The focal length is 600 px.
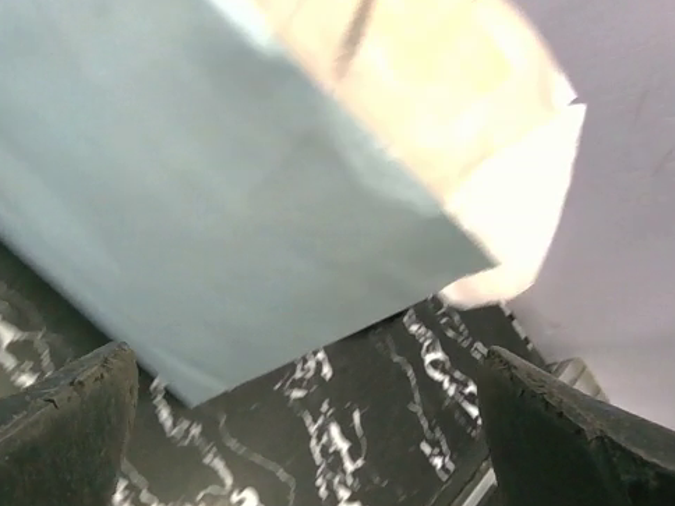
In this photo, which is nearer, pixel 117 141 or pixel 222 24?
pixel 222 24

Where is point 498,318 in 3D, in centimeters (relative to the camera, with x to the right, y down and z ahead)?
(16.0, 6.6, 60.3)

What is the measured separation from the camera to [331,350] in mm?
472

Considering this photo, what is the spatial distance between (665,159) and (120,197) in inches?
17.21

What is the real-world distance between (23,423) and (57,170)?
20.3cm

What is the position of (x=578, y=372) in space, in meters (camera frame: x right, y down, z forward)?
(0.254, 0.127, 0.640)

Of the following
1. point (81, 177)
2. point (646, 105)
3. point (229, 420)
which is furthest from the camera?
point (646, 105)

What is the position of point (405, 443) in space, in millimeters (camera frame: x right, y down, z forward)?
(54, 153, 478)

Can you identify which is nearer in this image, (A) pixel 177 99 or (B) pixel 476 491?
(A) pixel 177 99

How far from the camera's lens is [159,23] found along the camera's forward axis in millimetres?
187

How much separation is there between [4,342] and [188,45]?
0.24 metres

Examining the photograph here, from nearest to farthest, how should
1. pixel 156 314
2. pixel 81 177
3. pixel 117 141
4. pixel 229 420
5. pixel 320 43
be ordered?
pixel 117 141, pixel 81 177, pixel 320 43, pixel 156 314, pixel 229 420

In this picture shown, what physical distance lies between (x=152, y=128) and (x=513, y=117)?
15.3 centimetres

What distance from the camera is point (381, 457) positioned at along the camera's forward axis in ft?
1.51

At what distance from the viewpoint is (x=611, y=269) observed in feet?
1.86

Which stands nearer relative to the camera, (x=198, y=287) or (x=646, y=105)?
(x=198, y=287)

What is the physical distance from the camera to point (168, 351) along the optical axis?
345 mm

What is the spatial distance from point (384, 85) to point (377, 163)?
0.377ft

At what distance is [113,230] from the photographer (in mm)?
277

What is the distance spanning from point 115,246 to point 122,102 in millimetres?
91

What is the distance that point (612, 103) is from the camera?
509 millimetres

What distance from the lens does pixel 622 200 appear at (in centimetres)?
53.6

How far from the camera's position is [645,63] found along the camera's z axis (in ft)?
1.59
